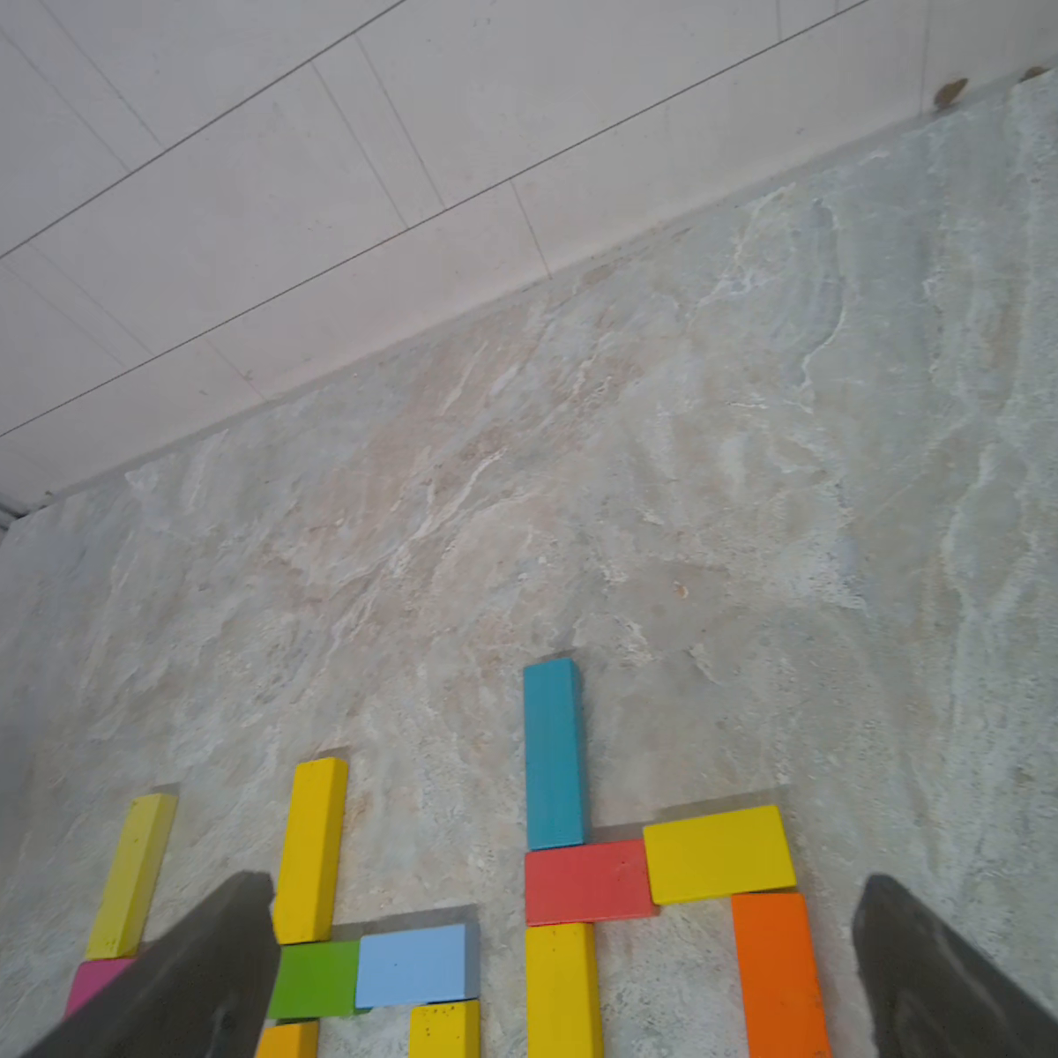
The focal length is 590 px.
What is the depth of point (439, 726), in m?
0.363
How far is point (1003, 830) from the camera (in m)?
0.237
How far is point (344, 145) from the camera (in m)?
0.425
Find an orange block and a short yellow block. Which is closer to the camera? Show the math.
Orange block: at (773, 931), depth ≈ 24.1 cm
Short yellow block: at (303, 909), depth ≈ 32.6 cm
Comparison: 24.1 < 32.6
Closer: orange block
